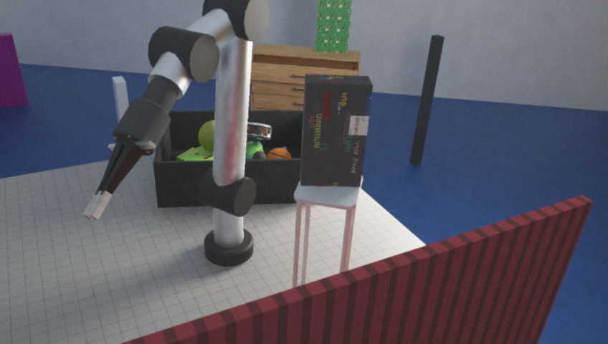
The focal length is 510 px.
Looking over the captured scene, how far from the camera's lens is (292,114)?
1443 mm

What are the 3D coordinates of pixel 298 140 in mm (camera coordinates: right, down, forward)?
(-16, -93, 1486)

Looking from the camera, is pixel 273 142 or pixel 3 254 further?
pixel 273 142

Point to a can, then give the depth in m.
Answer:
(259, 131), 1.287 m

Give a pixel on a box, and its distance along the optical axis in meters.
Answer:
[334,130], 0.767 meters

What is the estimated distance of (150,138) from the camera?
2.398 ft

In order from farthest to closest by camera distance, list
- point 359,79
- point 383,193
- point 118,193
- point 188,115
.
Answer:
point 383,193
point 188,115
point 118,193
point 359,79

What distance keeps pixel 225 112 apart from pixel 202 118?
0.533 meters

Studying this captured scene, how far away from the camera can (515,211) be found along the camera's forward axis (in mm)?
2669

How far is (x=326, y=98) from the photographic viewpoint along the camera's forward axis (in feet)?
2.432

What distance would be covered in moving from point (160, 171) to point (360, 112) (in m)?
0.574

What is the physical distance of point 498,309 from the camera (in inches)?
30.55

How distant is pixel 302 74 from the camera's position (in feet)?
9.277

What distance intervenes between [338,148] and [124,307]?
48.7cm

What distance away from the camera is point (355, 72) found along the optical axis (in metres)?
2.793

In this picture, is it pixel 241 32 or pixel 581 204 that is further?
pixel 241 32

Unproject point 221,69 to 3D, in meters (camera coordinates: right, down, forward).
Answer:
(-0.142, -0.176, 0.875)

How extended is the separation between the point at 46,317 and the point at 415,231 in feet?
6.117

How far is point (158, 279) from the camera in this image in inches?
38.64
